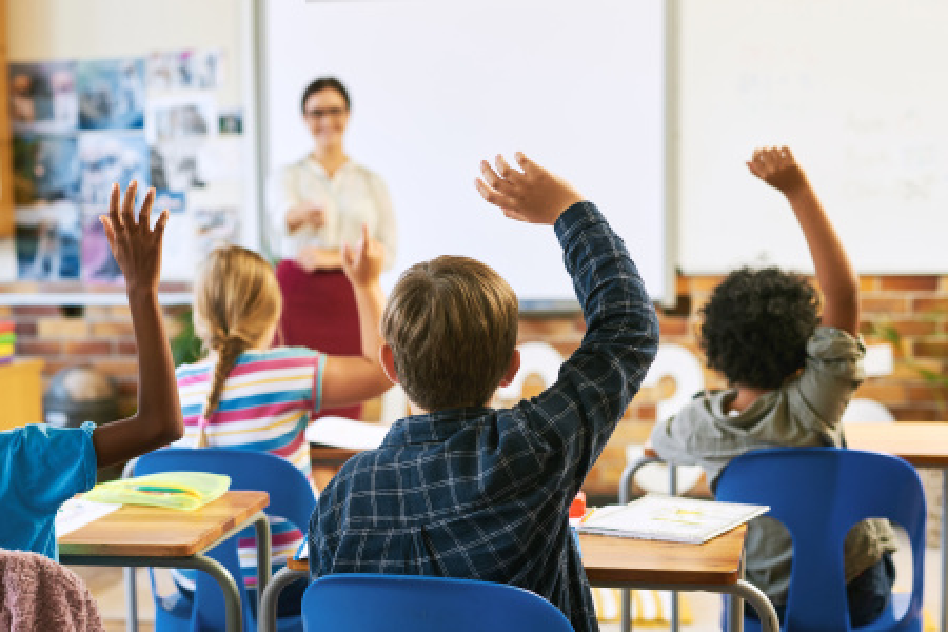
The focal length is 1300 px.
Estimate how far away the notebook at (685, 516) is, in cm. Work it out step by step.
Edge pixels: (577, 529), (770, 507)
Physical span ≈ 27.3 cm
Span in pixels = √((770 − 577)² + (529 − 507)²) = 194 px
Distance = focal length × physical span / span in pixels = 1300 × 27.3 / 194 = 182.9 cm
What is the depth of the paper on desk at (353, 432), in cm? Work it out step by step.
Edge pixels: (307, 428), (383, 439)
Physical span ≈ 16.4 cm
Span in pixels = √((383 − 307)² + (439 − 428)²) = 77 px
Distance = focal length × physical span / span in pixels = 1300 × 16.4 / 77 = 276.9 cm
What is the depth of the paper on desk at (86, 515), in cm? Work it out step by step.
Edge pixels: (56, 537), (120, 504)
Physical span ≈ 11.1 cm
Span in pixels = √((120 − 56)² + (537 − 504)²) = 72 px
Distance = focal length × physical span / span in pixels = 1300 × 11.1 / 72 = 200.4 cm
